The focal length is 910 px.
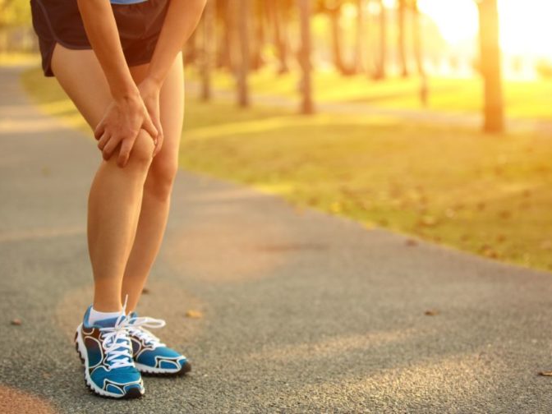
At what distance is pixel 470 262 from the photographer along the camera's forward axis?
20.6 ft

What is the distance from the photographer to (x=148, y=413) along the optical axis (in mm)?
2990

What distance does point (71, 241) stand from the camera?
277 inches

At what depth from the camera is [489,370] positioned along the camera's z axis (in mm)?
3555

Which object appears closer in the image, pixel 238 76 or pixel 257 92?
pixel 238 76

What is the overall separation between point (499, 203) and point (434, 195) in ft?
3.04

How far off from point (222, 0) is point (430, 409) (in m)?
59.2

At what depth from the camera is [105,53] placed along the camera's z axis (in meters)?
2.98

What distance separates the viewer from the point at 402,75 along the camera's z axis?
48.2 metres

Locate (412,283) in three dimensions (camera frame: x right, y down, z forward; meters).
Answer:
(0.82, 0.46, 5.48)

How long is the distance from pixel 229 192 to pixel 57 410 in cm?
751

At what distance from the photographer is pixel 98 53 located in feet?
9.82

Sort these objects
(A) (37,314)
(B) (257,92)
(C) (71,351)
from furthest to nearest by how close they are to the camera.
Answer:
(B) (257,92)
(A) (37,314)
(C) (71,351)

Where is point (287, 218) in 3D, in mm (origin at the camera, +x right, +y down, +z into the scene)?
(104, 104, 8532)

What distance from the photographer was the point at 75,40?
10.2 feet

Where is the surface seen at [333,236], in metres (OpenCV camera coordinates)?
(0.47, 0.24, 7.40)

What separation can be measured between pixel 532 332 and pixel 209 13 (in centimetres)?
2964

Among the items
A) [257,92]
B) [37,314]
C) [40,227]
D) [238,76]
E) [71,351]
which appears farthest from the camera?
[257,92]

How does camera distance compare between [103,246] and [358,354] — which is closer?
[103,246]

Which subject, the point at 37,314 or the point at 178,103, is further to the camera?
the point at 37,314

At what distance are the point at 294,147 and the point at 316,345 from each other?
12.4 m

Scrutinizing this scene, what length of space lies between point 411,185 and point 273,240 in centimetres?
468

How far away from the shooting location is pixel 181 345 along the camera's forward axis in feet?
13.1
